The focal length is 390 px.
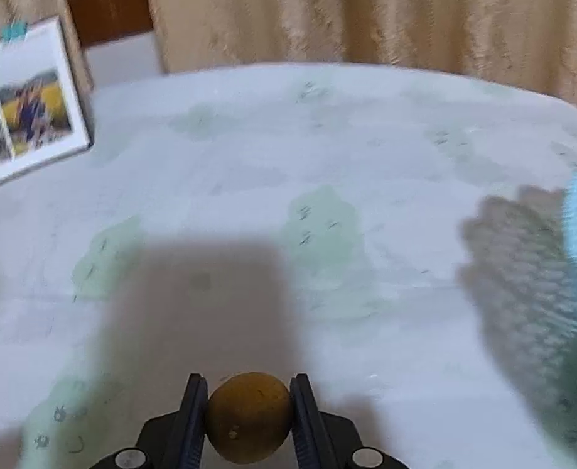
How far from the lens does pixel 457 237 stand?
0.21 m

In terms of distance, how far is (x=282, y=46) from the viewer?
534mm

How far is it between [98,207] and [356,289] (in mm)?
186

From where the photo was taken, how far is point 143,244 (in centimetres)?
21.6

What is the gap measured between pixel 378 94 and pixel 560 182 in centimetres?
19.9

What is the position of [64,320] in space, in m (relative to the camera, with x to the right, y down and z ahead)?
(-0.117, 0.042, 0.174)

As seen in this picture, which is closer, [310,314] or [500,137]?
[310,314]

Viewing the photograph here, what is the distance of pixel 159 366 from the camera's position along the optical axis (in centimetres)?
15.3

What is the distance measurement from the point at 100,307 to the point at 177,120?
23.0 centimetres

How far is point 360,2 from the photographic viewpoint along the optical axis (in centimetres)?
52.7

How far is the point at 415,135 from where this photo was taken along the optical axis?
0.30 m

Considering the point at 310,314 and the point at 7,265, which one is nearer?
the point at 310,314

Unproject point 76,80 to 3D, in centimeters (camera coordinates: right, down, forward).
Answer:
(-19.8, -15.7, 31.4)

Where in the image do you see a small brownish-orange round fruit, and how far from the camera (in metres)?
[248,417], 0.100 metres

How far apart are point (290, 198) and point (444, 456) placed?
0.17 meters

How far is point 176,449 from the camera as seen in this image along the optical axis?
76 millimetres

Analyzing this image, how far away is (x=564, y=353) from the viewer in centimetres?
14.4

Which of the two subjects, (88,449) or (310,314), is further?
(310,314)
